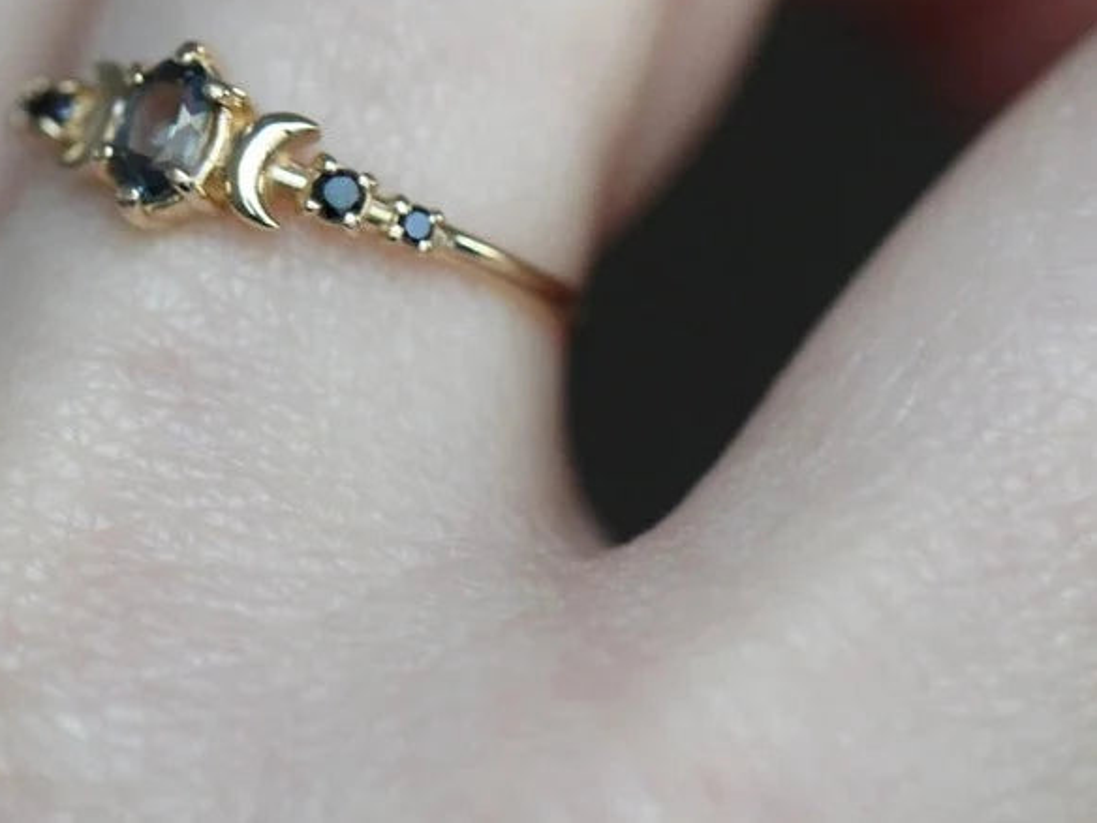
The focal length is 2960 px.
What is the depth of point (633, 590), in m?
0.079
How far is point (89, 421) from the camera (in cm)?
8.2
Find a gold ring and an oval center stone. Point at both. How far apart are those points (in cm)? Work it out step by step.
Gold ring: pixel (233, 160), depth ≈ 8.4 cm
Oval center stone: pixel (162, 130), depth ≈ 8.6 cm
Difference in the image plane ≈ 0.2 cm
Depth difference = 8.6 − 8.4 = 0.2 cm
Distance = √(difference in the image plane² + depth difference²) = √(0.2² + 0.2²) = 0.3 cm
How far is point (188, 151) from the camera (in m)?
0.085
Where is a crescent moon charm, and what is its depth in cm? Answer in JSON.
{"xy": [262, 162], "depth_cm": 8.5}
